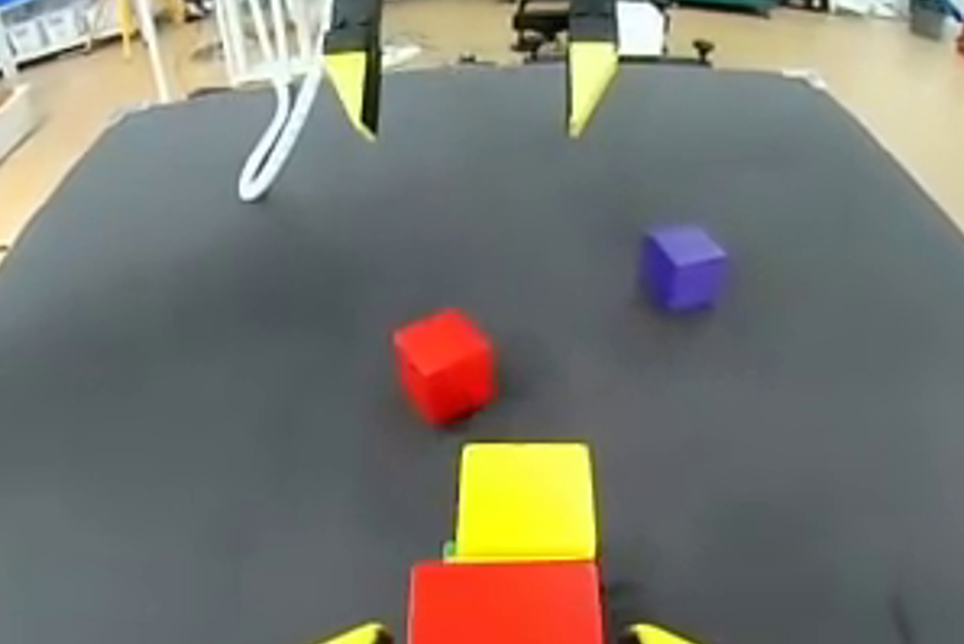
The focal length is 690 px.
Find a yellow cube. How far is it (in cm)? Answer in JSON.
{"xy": [528, 506], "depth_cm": 15.1}
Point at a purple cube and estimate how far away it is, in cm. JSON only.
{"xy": [680, 257], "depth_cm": 31.7}
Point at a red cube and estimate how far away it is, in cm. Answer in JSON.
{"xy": [441, 354], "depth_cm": 27.0}
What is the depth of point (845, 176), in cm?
44.3
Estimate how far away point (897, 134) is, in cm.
237.3
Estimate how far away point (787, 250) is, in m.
0.37
